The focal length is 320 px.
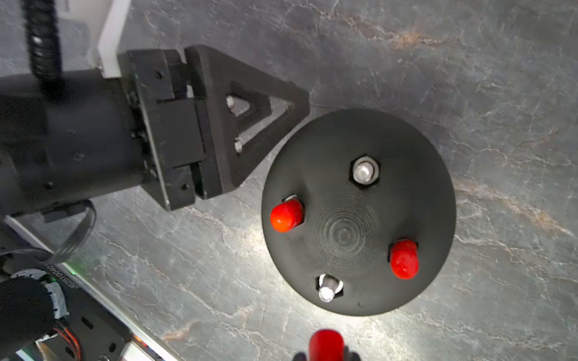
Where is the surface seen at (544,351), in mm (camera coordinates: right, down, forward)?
(201, 126, 227)

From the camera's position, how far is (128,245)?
1.076 ft

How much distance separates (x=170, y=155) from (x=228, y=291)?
0.186 m

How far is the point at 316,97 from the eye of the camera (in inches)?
10.34

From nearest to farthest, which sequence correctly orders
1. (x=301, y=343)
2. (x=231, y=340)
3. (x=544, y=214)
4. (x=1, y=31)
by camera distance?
1. (x=544, y=214)
2. (x=301, y=343)
3. (x=231, y=340)
4. (x=1, y=31)

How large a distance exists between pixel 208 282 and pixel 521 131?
0.288 metres

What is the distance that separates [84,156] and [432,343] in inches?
10.57

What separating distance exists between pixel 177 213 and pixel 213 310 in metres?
0.092

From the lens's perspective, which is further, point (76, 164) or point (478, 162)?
point (478, 162)

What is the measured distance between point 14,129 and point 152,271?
0.727 feet

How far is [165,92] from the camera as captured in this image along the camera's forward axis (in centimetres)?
14.5

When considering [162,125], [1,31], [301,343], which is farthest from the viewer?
[1,31]

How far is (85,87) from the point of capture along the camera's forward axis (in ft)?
0.497

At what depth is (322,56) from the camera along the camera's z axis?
0.258 metres

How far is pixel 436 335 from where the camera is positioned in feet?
0.817

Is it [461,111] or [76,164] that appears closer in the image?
[76,164]

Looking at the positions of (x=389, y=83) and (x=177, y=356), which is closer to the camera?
(x=389, y=83)

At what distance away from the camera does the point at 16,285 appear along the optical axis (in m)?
0.324

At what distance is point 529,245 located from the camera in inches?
8.83

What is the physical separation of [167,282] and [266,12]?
246 millimetres

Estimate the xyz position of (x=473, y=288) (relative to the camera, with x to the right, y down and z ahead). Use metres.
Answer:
(0.148, 0.080, 0.238)

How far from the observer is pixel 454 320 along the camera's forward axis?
24.4 centimetres

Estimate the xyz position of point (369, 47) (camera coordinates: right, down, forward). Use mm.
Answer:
(64, -96, 247)
